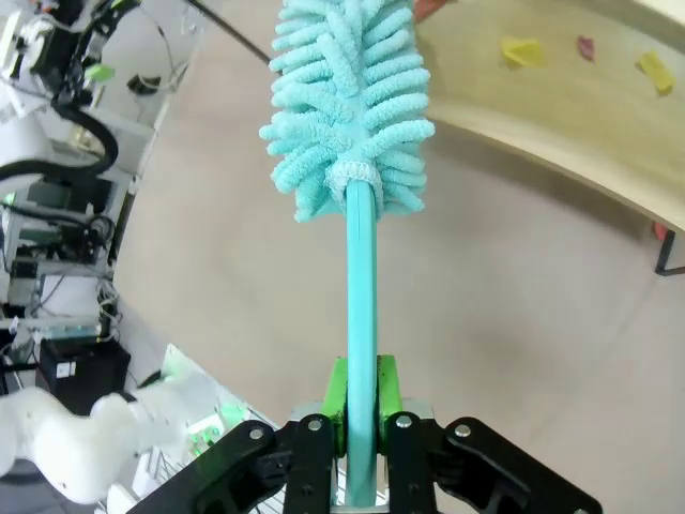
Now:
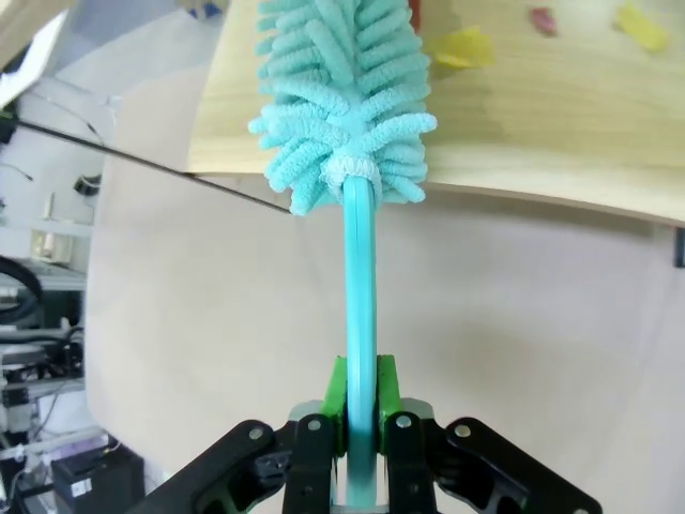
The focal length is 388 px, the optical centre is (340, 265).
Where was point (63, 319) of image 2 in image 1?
[89, 205]
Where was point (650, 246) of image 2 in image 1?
[638, 249]
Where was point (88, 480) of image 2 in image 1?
[73, 364]
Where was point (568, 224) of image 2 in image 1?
[576, 209]
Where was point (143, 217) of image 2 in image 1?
[219, 117]
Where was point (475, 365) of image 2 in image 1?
[475, 300]
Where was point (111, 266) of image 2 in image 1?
[176, 153]
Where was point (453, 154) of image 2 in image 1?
[501, 121]
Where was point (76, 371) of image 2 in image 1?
[89, 257]
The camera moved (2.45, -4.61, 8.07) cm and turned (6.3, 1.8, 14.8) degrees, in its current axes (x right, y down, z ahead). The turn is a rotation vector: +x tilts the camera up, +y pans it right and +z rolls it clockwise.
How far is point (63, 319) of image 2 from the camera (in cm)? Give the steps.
In image 1: (89, 205)
Lens distortion: too large to triangulate
Depth by eye ≈ 160.4 cm
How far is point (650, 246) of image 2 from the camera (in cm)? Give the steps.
In image 1: (638, 249)
Lens distortion: too large to triangulate
Depth by eye ≈ 27.1 cm
